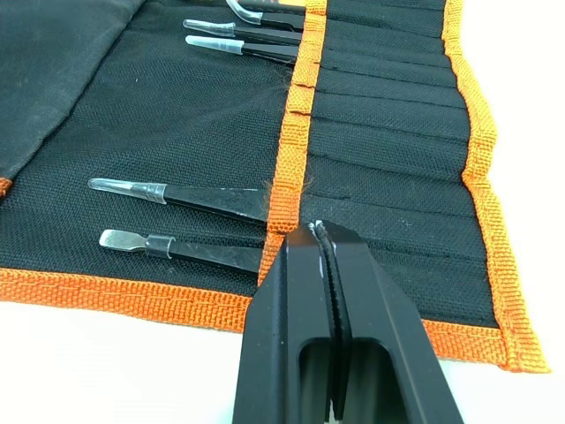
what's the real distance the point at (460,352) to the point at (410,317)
4 cm
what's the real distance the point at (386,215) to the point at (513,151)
6 cm
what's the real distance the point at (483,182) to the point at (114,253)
12 cm
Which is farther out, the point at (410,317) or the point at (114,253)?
the point at (114,253)
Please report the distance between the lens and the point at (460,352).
9 cm
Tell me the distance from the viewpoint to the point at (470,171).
12 cm
